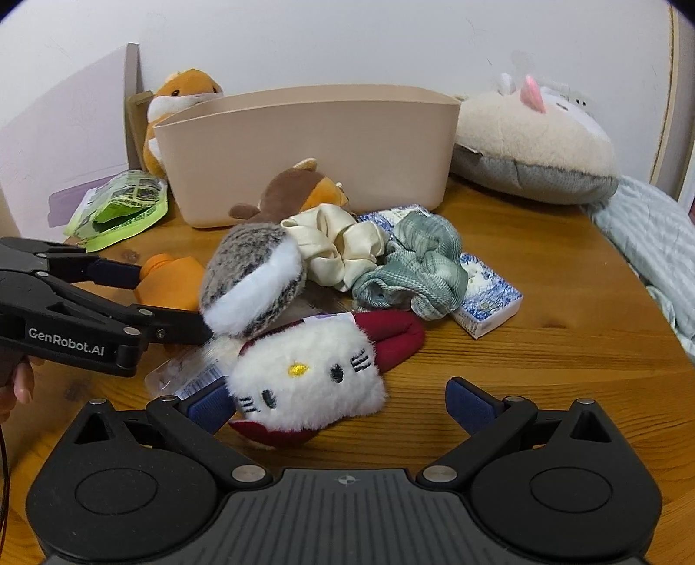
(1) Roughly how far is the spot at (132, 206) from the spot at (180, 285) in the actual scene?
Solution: roughly 25.3cm
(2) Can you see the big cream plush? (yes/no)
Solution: Yes
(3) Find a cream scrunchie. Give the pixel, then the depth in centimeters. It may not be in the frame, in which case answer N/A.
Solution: (335, 248), 19.2cm
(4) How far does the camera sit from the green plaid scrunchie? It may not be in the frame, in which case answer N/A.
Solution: Somewhere near 18.2cm.
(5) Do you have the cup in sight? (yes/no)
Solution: No
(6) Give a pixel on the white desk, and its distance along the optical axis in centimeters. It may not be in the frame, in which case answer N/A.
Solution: N/A
